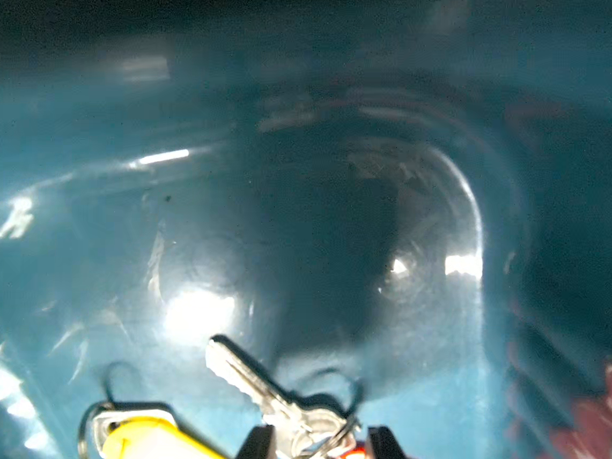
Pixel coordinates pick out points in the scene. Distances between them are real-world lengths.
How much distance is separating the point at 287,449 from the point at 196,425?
0.094 ft

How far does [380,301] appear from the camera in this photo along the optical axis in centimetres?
9.2

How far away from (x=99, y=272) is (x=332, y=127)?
6.5cm

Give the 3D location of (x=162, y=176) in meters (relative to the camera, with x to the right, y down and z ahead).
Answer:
(-0.031, -0.011, 0.083)

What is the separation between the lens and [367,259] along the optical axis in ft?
0.288

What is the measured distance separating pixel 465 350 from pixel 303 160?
6.7 cm

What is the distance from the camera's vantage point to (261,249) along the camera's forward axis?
8.7cm

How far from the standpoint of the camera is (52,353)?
0.102 m

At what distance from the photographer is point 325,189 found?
0.082 metres

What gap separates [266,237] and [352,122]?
3.1 centimetres

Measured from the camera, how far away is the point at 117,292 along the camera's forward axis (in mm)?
94

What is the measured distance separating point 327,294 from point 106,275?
55 mm

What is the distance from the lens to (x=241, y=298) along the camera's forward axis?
0.093m

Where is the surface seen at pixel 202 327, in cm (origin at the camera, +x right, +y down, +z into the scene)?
(-2.7, 2.4, 9.7)

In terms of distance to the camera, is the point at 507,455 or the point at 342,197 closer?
the point at 342,197

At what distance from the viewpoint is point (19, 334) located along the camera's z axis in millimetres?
101

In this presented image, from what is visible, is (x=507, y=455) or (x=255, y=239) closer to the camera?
(x=255, y=239)

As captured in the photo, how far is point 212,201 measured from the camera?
8.4 centimetres

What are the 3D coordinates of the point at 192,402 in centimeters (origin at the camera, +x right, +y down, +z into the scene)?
(-3.3, 4.8, 10.8)
